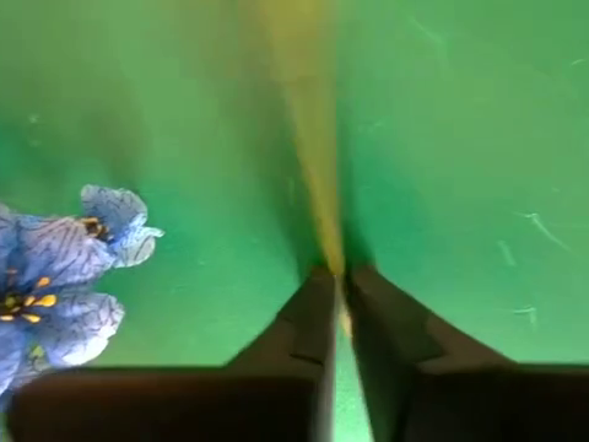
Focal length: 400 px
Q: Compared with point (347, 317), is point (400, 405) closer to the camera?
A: yes
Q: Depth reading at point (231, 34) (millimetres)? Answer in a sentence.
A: The distance from the camera to point (231, 34) comes out to 88mm.
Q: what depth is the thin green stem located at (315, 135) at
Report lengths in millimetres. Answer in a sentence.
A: The distance from the camera to the thin green stem located at (315, 135) comes out to 92mm.
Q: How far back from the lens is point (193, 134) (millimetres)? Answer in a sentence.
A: Measured from the camera, point (193, 134) is 94mm away.
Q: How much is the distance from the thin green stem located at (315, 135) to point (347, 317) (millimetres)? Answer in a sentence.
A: The thin green stem located at (315, 135) and point (347, 317) are 46mm apart.
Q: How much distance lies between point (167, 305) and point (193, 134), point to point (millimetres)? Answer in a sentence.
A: Measured in 3D, the distance from point (167, 305) to point (193, 134) is 45mm.
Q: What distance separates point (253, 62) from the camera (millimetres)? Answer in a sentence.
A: Point (253, 62) appears at a camera distance of 89mm.
